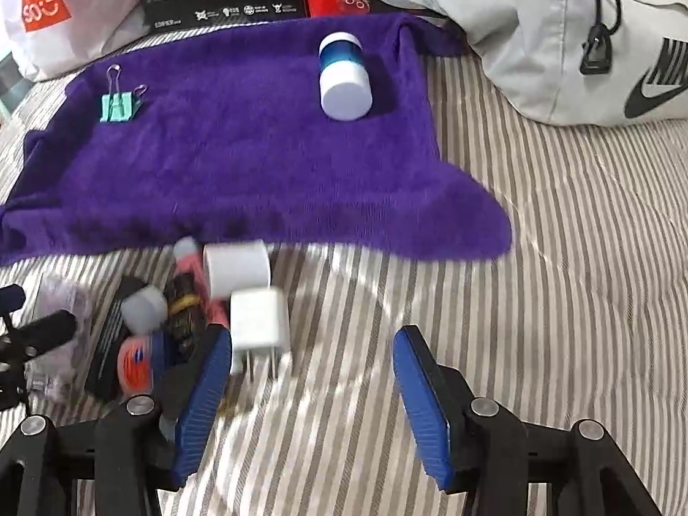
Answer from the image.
Which is closer: the grey Nike backpack near (x=592, y=15), the purple towel near (x=231, y=150)?

The grey Nike backpack.

How wide does the hand have to open to take the white roll near (x=235, y=266), in meters?

About 0.033 meters.

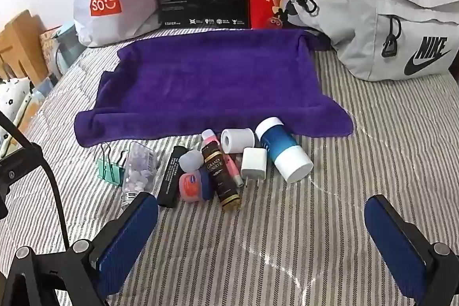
Which is closer: the white-capped blue bottle near (x=288, y=156), the purple towel near (x=192, y=83)?

The white-capped blue bottle.

How wide does the hand have to open to take the white-capped blue bottle near (x=288, y=156), in meters?

About 0.034 meters.

